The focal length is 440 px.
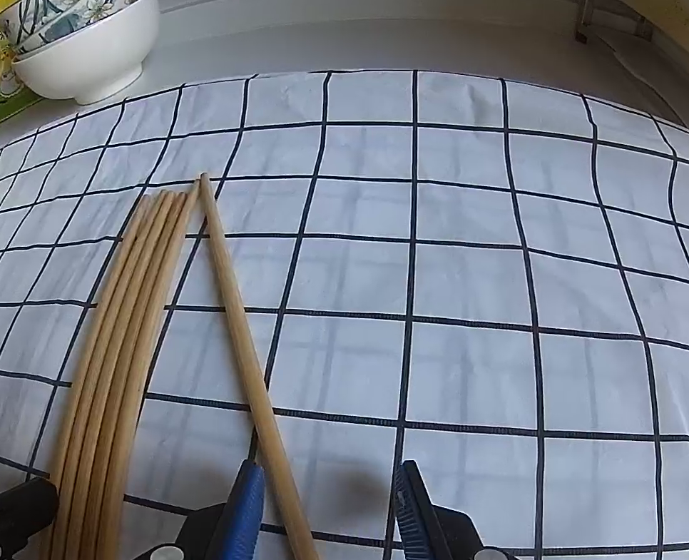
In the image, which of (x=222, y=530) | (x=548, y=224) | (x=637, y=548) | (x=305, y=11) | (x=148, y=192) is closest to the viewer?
(x=222, y=530)

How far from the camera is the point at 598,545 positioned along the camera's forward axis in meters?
0.102

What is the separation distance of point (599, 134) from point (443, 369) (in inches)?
6.10

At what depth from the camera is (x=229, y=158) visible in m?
0.225

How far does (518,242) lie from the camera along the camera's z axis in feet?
0.580

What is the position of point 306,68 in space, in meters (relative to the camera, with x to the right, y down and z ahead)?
(-0.026, -0.159, 0.299)

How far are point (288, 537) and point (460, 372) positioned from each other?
0.256 feet

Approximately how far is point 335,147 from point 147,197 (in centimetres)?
9.9

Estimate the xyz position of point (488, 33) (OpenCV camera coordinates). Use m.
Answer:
(0.127, -0.228, 0.337)

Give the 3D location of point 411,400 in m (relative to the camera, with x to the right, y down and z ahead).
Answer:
(0.022, 0.039, 0.138)

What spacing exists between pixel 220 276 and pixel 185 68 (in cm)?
25.5

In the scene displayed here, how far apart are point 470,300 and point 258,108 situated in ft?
0.522

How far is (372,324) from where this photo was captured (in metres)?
0.157

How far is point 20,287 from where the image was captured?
0.190 m

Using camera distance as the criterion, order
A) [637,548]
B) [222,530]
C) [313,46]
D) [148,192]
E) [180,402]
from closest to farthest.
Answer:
1. [222,530]
2. [637,548]
3. [180,402]
4. [148,192]
5. [313,46]

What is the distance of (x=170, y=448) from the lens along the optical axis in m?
0.133

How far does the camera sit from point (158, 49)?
37.6 centimetres

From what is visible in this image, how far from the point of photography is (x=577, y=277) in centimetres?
16.4

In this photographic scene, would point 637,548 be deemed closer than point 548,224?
Yes

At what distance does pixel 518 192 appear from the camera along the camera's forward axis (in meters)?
0.196

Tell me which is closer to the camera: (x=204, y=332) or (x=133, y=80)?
(x=204, y=332)

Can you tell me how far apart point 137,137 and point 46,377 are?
16.0 centimetres

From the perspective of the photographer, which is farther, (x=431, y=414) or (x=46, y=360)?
(x=46, y=360)
